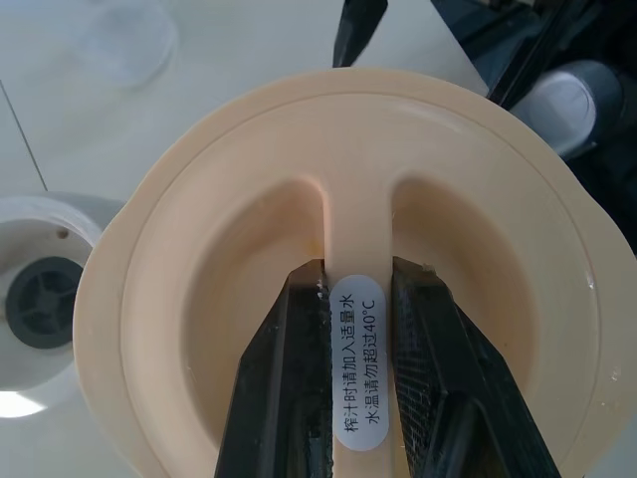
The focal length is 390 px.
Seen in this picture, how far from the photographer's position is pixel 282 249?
107 mm

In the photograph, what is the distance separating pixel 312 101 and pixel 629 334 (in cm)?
9.5

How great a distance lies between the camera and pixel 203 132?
102 millimetres

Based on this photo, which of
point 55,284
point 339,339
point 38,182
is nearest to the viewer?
point 339,339

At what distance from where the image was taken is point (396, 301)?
86 mm

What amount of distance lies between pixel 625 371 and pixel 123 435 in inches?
4.65

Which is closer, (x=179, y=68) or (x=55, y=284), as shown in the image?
(x=55, y=284)

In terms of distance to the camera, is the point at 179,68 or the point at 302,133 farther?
the point at 179,68

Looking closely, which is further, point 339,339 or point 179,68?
point 179,68

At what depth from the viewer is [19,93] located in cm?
35.4

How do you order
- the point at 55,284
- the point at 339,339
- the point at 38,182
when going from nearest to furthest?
the point at 339,339, the point at 55,284, the point at 38,182

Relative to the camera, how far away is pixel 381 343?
0.086m

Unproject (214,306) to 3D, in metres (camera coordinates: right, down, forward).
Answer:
(-0.026, 0.017, 0.099)

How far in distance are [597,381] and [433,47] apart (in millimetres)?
314

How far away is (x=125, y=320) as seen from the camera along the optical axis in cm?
9.3

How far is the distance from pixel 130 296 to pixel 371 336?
5.7 centimetres

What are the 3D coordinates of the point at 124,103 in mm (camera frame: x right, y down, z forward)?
(-172, -122, 347)

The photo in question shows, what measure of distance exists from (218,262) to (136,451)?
0.158 feet

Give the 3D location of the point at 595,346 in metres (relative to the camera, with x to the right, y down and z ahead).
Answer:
(0.066, 0.025, 0.092)

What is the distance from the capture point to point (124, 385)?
9.0cm

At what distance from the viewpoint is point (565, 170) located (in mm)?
97

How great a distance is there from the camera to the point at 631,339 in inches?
3.59

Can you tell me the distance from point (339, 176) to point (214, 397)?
0.063m
